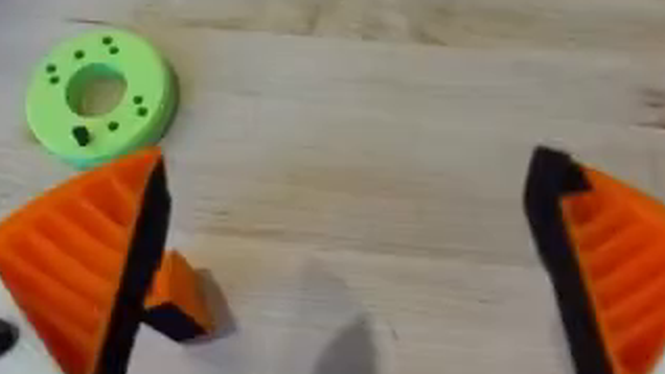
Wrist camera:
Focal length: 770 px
Input: depth from camera for the point at (36, 191)
(in cm) Digits only.
Output: 46.2
Input: need distance the point at (283, 5) to the point at (482, 339)
(in cm) Digits only.
Output: 24.4
Input: Let me know the depth of the point at (534, 88). (in cm) Digits only.
Output: 46.2
Input: What distance is there between the point at (436, 151) and the point at (36, 191) (cm)? Digits only.
Output: 24.0
Input: Where along the depth axis is the point at (482, 339), counting from the camera (cm)? Digits only.
Output: 41.4
Input: What is the depth value of the point at (59, 7) (cm)? Digits only.
Output: 50.8
